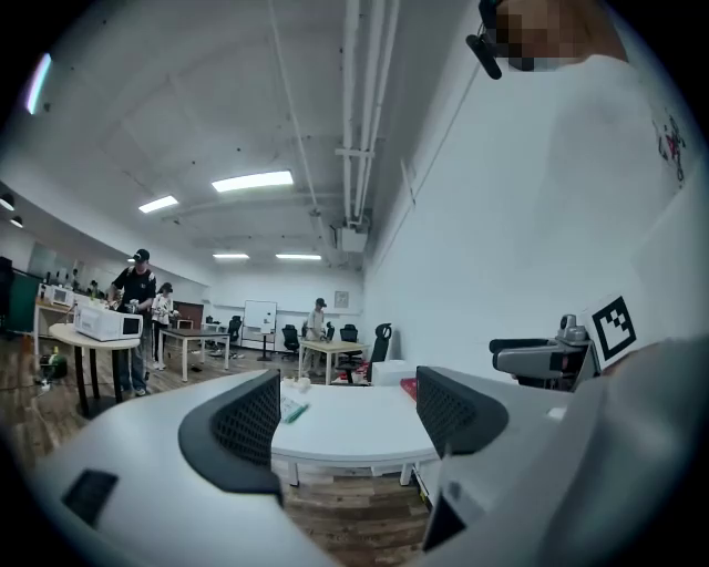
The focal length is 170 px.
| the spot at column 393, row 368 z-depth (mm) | 1078 |
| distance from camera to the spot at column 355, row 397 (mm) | 799 |
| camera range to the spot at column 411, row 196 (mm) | 1323 |
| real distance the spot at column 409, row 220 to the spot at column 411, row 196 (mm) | 218 |
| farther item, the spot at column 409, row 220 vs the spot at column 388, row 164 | spot at column 388, row 164 |
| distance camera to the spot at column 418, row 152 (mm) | 1171 |
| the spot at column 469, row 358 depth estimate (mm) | 621 |
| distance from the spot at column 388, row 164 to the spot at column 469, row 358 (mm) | 2390 |
